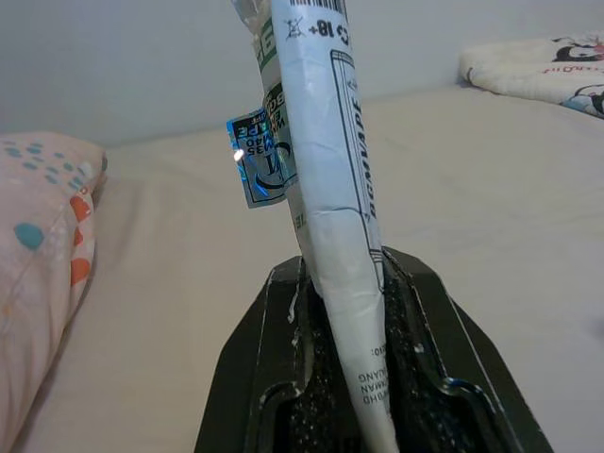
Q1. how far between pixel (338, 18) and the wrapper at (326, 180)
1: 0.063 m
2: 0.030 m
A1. 2

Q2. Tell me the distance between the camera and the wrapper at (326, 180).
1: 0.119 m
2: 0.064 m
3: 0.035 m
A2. 2

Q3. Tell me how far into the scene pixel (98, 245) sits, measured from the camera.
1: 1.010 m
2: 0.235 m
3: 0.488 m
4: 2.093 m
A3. 3

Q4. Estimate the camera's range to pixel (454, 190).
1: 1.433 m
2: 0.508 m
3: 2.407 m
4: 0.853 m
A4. 2

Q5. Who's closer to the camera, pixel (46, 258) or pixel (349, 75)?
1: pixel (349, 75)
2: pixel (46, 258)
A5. 1

